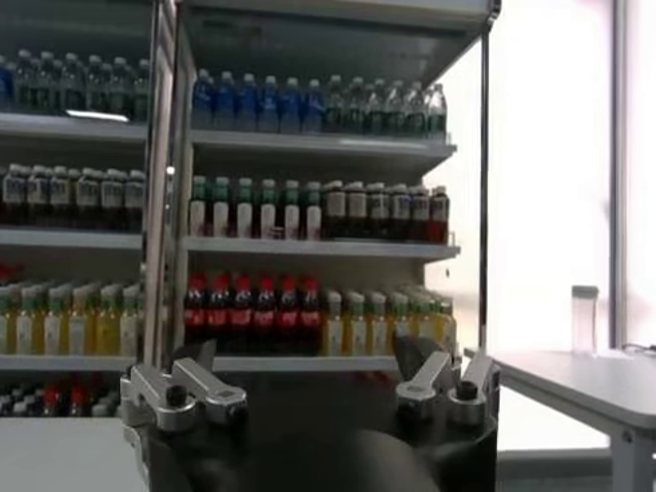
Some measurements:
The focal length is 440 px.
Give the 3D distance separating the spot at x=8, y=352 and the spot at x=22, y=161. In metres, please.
I'd say 0.70m.

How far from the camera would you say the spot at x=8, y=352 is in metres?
Approximately 1.19m.

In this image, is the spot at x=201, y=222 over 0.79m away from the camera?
Yes

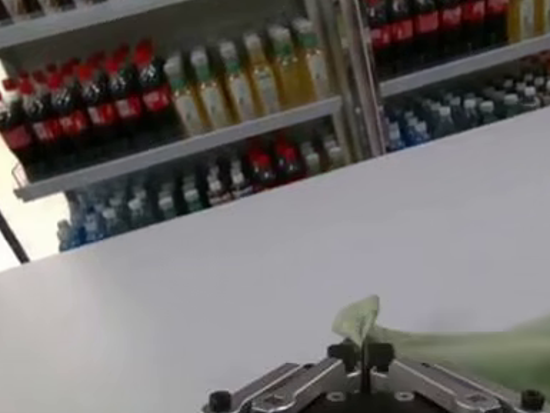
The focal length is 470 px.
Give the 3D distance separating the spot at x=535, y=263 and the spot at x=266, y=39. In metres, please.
I'd say 1.10m.

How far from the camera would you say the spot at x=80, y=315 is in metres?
Approximately 0.48m.

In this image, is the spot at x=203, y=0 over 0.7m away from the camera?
Yes

